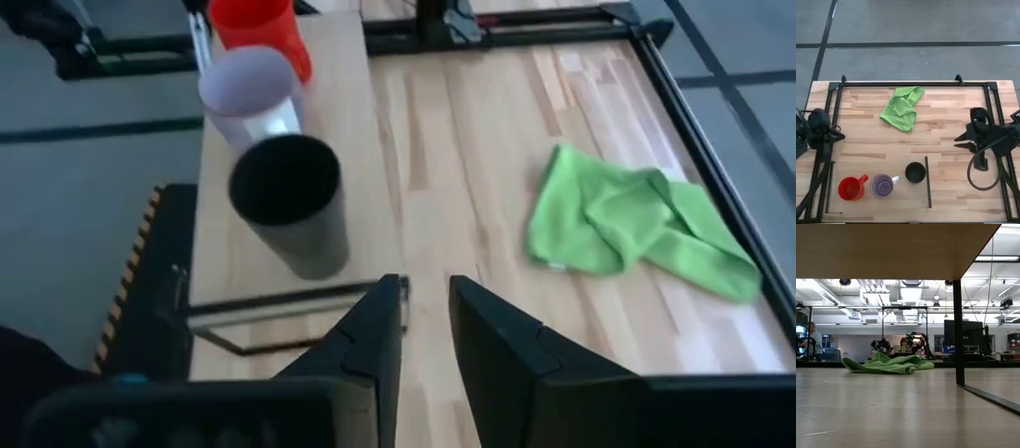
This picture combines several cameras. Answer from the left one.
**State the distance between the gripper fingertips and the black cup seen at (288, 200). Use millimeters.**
Roughly 243 mm.

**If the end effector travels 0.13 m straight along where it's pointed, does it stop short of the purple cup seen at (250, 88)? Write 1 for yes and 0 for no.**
1

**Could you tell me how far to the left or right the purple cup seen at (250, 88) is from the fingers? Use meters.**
Around 0.151 m to the left.

